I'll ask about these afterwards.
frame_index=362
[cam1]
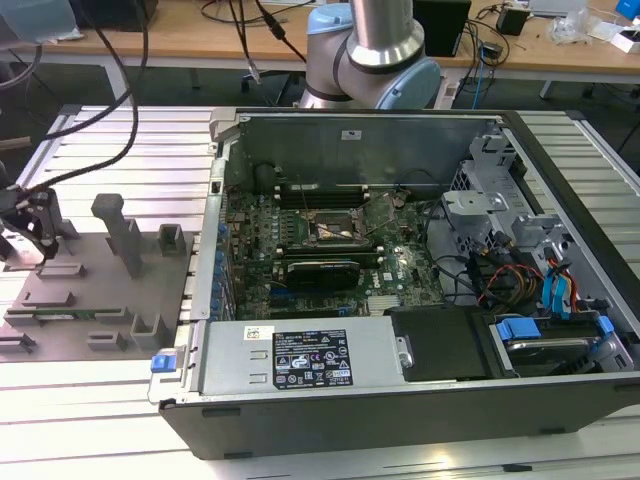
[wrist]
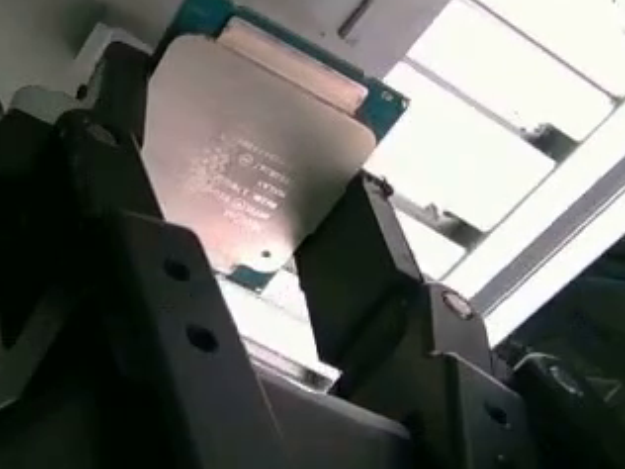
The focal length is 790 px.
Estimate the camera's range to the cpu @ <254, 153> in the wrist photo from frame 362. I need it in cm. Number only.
14.2
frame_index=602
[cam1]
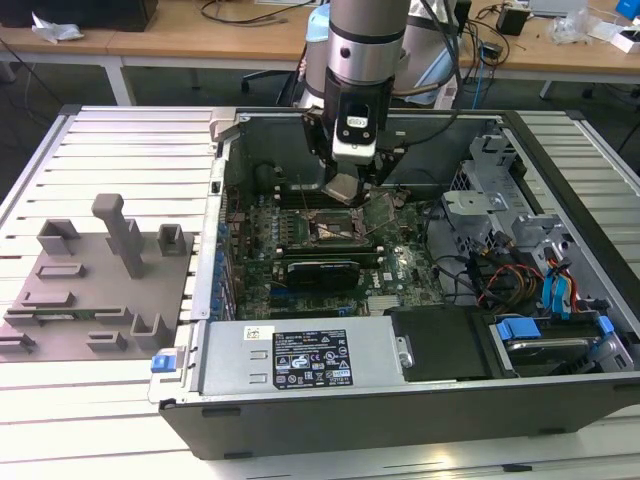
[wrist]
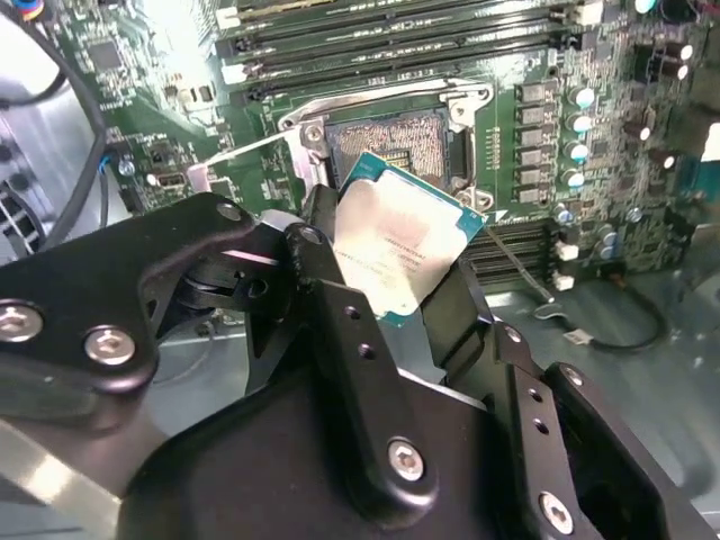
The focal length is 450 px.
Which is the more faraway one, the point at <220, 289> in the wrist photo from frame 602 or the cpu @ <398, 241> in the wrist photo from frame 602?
cpu @ <398, 241> in the wrist photo from frame 602
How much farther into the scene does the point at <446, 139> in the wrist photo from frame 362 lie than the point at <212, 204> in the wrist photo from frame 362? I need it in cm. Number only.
9.5
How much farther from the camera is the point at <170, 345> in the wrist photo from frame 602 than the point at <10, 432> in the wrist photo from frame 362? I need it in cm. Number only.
21.9
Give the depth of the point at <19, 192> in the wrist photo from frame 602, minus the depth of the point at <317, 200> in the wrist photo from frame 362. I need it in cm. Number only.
9.8
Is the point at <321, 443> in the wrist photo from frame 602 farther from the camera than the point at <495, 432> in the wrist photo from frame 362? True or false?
False.
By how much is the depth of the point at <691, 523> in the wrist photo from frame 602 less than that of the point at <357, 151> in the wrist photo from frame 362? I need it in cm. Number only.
6.3
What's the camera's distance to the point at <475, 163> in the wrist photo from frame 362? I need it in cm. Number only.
24.8
